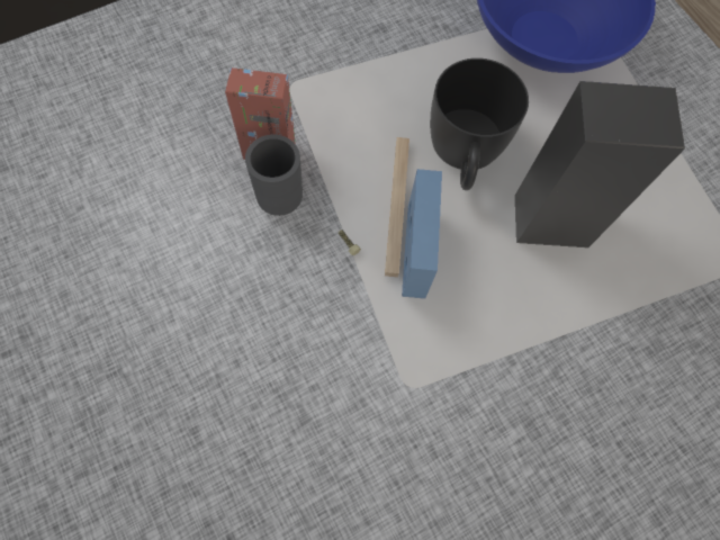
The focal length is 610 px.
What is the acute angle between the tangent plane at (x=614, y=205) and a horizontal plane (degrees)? 90
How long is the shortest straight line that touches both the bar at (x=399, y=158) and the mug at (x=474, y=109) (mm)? 21
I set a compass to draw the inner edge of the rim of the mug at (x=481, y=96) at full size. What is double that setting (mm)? 81
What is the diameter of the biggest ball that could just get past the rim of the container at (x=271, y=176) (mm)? 38
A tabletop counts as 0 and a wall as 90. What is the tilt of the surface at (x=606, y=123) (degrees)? 0
